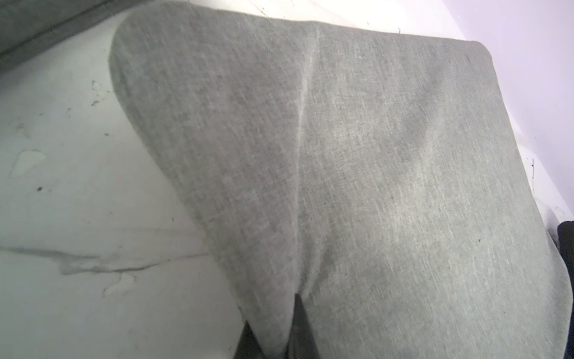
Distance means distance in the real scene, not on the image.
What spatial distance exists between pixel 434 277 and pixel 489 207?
0.092m

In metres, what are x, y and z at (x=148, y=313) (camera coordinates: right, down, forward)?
(-0.059, 0.054, 0.096)

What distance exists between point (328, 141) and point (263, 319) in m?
0.073

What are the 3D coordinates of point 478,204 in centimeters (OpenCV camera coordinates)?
(13.5, 1.6, 16.4)

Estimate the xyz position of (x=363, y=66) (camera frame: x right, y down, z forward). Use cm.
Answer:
(4.6, -6.4, 13.9)

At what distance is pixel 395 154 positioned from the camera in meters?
0.126

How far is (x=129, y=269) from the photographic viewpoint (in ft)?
0.315

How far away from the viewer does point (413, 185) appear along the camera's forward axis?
0.128 meters

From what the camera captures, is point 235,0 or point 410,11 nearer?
point 235,0

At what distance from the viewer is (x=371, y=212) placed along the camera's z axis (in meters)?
0.110

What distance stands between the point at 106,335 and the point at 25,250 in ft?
0.137

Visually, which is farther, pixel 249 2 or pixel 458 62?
pixel 458 62

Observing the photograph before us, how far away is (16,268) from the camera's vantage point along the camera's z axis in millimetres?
79

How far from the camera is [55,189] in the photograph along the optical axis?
0.290 feet

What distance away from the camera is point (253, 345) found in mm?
67

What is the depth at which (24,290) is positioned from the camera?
7.9cm

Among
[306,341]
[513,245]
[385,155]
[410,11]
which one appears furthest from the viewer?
[410,11]

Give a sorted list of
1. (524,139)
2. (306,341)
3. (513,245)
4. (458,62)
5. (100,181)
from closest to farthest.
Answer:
1. (306,341)
2. (100,181)
3. (513,245)
4. (458,62)
5. (524,139)

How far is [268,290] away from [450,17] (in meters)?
0.457

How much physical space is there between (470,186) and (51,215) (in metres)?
0.234

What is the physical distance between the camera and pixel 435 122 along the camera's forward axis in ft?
0.517

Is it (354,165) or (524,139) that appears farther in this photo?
(524,139)

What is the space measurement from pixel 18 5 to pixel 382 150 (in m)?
0.156
